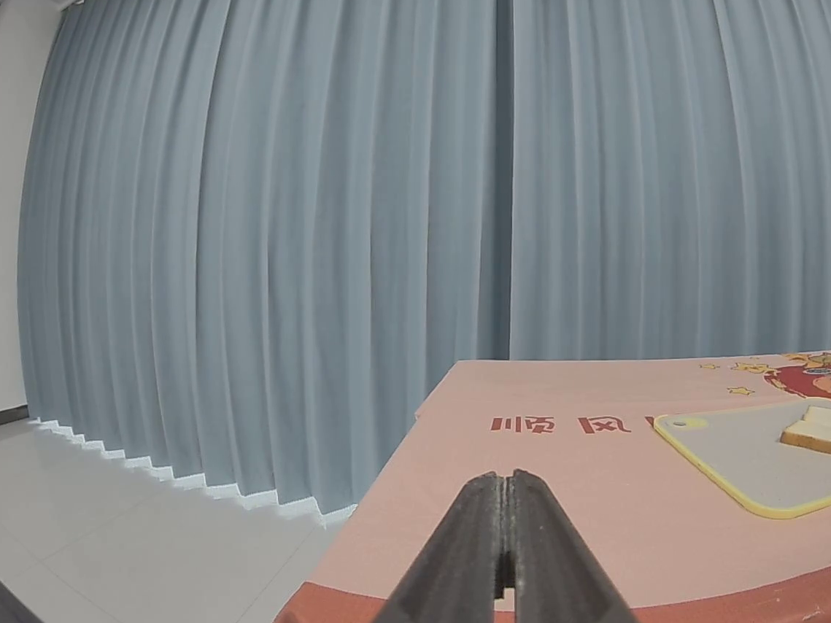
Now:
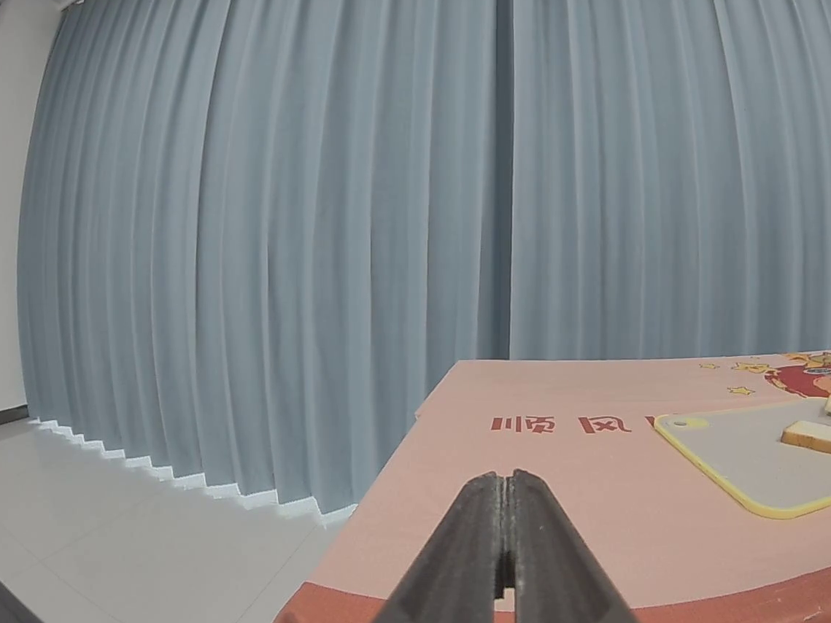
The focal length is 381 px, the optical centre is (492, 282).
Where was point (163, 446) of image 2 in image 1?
[163, 447]
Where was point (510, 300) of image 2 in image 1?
[510, 300]
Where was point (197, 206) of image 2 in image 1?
[197, 206]
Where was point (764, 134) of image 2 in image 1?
[764, 134]
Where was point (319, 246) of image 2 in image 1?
[319, 246]
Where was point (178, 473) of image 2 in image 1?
[178, 474]
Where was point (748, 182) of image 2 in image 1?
[748, 183]
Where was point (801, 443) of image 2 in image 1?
[800, 443]
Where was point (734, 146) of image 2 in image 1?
[733, 147]
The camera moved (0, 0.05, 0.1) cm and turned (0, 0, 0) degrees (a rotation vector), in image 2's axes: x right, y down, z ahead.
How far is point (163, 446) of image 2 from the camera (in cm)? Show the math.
Match in image 1: (163, 447)
Lens distortion: too large to triangulate
Depth by eye ≈ 126.5 cm
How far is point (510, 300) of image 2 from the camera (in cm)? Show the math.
Match in image 1: (510, 300)
Lens distortion: small
Without the rotation = (510, 300) rotated by (0, 0, 0) degrees = (510, 300)
Disparity in x = 510 - 510 = 0 px, too small to triangulate
Depth by eye ≈ 114.5 cm
